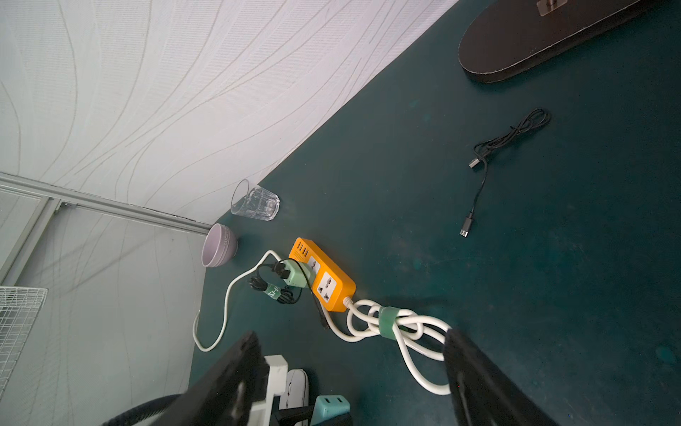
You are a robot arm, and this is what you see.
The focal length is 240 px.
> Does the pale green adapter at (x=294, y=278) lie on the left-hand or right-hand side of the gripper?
Left.
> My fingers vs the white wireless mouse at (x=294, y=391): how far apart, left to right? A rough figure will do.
Left 87mm.
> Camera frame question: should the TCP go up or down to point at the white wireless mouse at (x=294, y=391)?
Down.
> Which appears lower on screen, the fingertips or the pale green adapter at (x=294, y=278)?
The fingertips.
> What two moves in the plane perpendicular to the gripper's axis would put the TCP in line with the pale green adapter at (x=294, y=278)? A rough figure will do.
Left 86mm, down 170mm.
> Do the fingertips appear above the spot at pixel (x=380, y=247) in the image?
No.
